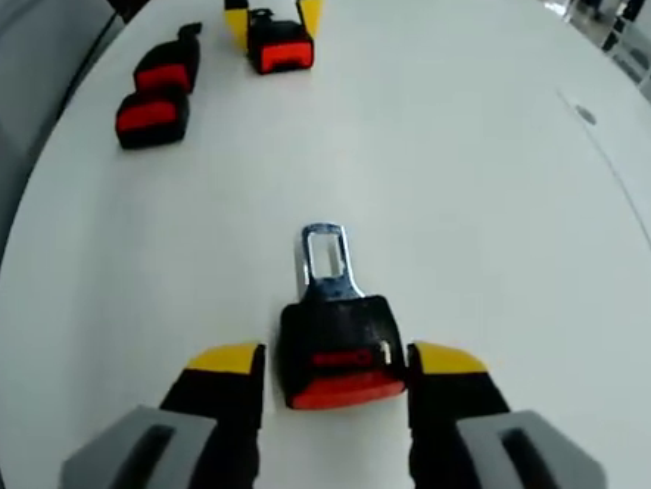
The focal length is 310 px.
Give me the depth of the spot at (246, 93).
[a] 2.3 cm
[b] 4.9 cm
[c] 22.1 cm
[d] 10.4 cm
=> [c] 22.1 cm
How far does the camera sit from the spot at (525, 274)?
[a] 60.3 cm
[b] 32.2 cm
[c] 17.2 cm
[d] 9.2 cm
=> [c] 17.2 cm
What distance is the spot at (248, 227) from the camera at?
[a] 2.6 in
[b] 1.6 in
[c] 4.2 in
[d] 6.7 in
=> [d] 6.7 in
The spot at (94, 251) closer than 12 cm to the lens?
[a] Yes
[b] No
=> [b] No
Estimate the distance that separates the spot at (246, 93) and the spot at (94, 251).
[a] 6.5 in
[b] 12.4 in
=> [a] 6.5 in
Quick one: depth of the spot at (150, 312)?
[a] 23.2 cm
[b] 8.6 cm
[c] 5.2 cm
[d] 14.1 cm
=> [d] 14.1 cm
